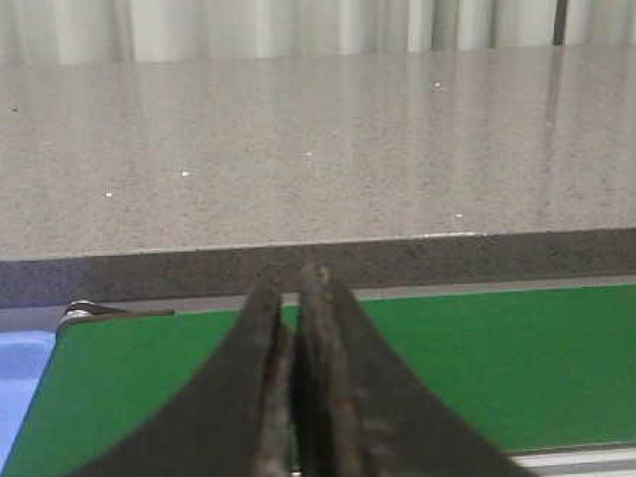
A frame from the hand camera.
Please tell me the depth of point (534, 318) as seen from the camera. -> Roughly 19.4 inches from the viewpoint.
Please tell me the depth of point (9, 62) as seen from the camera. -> Roughly 44.2 inches from the viewpoint.
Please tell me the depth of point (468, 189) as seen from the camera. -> Roughly 24.9 inches from the viewpoint.
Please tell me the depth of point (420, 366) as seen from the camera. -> Roughly 17.7 inches from the viewpoint.
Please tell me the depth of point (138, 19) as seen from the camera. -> Roughly 43.7 inches from the viewpoint.
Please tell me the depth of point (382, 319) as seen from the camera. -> Roughly 19.4 inches from the viewpoint.
